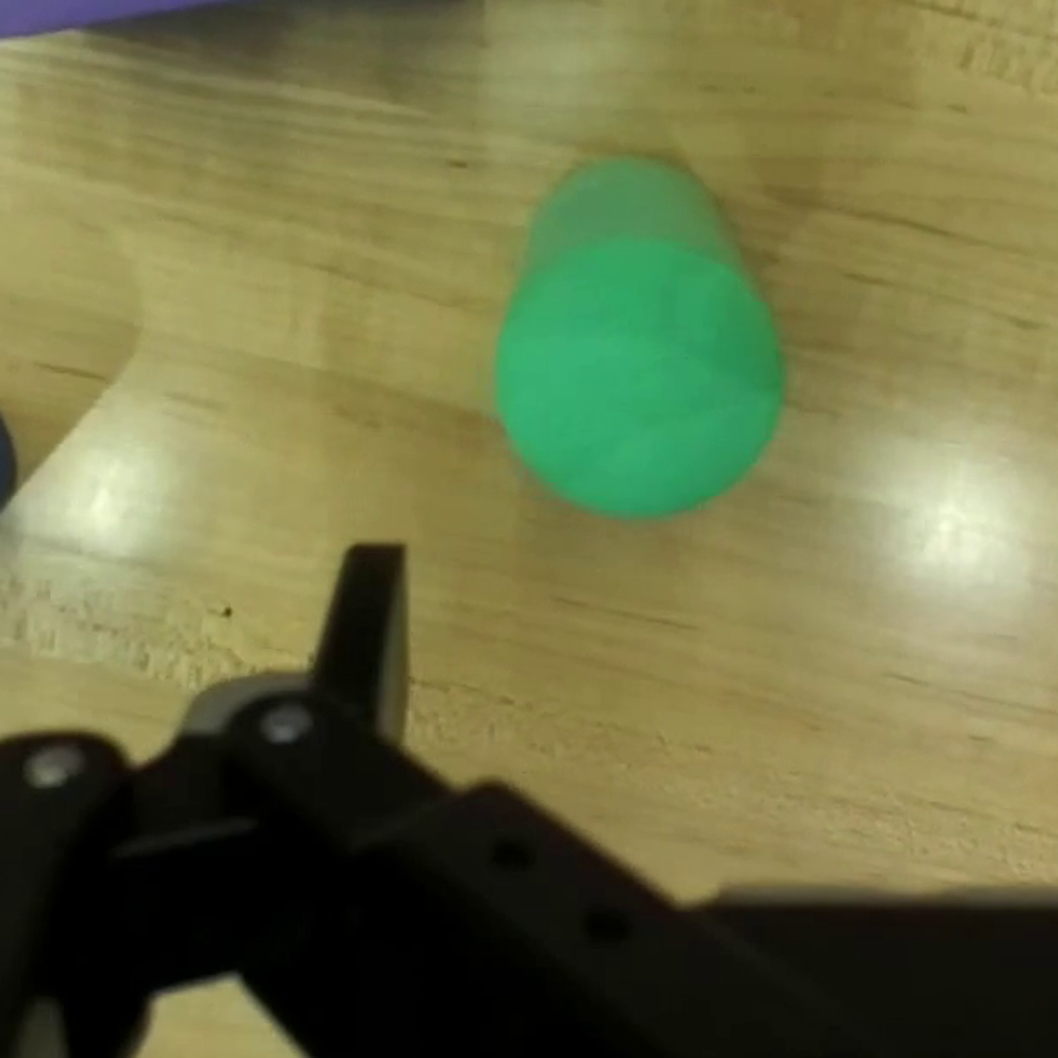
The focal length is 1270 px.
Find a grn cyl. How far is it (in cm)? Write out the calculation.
Position in the image: (642, 370)
Opposite edges: (498, 337), (779, 337)
Span in the image = 779 - 498 = 281 px
Actual span: about 3.6 cm
Depth = focal length * actual span / span in the image = 1270 * 3.6 / 281 = 16.3 cm
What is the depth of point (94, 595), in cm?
27.4
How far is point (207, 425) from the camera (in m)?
0.257
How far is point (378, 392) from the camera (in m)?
0.252
